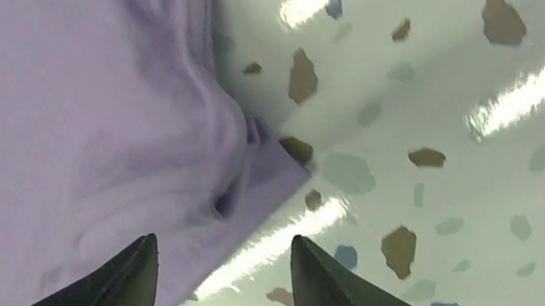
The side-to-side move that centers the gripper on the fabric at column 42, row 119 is 10 cm to the left.
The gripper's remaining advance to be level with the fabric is 11 cm.
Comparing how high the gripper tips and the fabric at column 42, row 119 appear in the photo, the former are lower.
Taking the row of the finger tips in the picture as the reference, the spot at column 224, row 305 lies below it.
